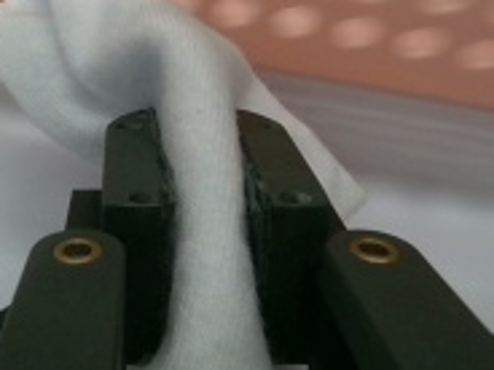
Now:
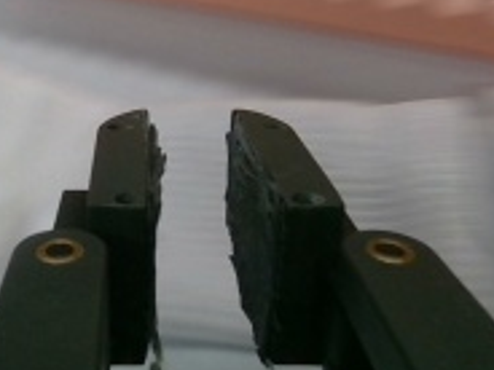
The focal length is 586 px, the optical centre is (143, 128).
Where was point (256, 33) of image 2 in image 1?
hidden
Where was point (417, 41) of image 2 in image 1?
hidden
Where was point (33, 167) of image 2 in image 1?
out of view
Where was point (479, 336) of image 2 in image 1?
on the gripper
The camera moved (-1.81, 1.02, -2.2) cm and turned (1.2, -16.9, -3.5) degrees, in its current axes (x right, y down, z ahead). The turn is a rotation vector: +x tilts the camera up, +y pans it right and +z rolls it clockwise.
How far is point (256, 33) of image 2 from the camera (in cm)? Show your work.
Match in image 1: hidden, so can't triangulate
Estimated depth ≈ 19.7 cm
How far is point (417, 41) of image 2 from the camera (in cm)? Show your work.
Match in image 1: hidden, so can't triangulate
Estimated depth ≈ 17.5 cm
